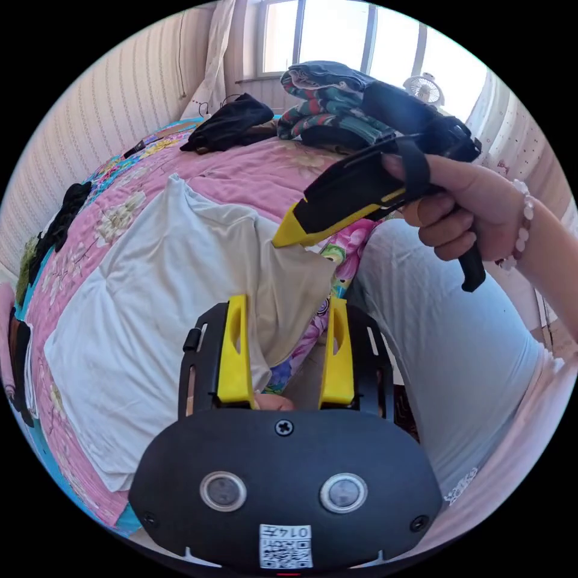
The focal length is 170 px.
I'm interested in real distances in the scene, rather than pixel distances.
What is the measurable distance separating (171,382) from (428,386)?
29.9 cm

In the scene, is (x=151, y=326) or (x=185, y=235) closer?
(x=151, y=326)

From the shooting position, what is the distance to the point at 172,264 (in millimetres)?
185

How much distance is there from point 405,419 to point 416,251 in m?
0.264

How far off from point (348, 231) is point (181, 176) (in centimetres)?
40.4

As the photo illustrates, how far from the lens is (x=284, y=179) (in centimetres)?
27.6

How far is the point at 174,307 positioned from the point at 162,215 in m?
0.179

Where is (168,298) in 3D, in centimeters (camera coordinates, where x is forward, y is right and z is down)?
(16.6, -14.4, 0.4)

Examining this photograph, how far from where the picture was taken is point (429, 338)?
6.41 inches

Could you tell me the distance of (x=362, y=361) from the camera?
2.94 inches

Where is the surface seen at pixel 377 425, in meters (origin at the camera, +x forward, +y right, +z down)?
(0.044, 0.030, 0.046)

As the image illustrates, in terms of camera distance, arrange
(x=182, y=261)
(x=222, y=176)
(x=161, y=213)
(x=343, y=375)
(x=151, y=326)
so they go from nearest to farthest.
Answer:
(x=343, y=375), (x=151, y=326), (x=182, y=261), (x=161, y=213), (x=222, y=176)

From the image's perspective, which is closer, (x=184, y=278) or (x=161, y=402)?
(x=161, y=402)

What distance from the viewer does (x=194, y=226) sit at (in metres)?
0.197

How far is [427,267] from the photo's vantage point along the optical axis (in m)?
0.178

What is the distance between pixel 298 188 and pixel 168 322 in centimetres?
28.5

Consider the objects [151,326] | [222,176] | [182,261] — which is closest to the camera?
[151,326]

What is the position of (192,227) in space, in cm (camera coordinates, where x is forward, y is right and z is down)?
(19.6, -13.6, -9.1)

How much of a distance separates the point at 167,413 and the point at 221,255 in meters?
0.187

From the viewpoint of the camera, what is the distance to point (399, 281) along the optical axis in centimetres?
20.9

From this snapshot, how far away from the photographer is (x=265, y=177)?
0.911ft

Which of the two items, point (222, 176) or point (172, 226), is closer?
point (172, 226)

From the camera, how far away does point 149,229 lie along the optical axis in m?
0.210
